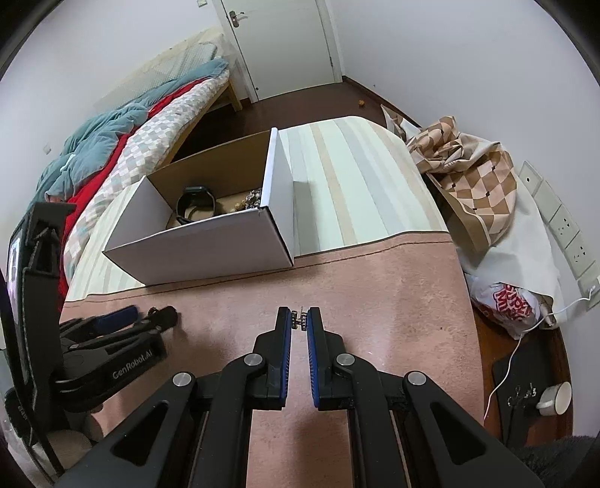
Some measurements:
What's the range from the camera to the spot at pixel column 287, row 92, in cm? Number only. 189.2
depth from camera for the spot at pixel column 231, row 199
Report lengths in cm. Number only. 26.6
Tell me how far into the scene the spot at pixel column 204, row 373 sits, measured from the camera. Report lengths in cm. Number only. 15.6
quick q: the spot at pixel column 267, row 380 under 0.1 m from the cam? yes
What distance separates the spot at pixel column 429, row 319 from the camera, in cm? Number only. 14.3
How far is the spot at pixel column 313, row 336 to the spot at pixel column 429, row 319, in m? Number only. 0.103
